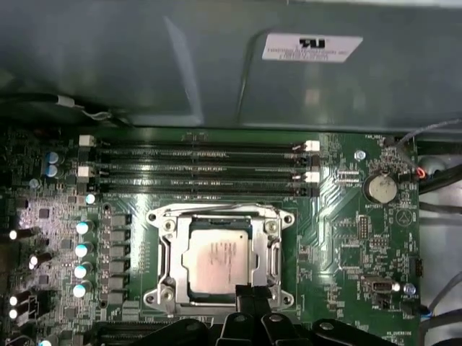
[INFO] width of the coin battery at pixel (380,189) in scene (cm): 2.3
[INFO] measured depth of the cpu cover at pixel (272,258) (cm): 19.3
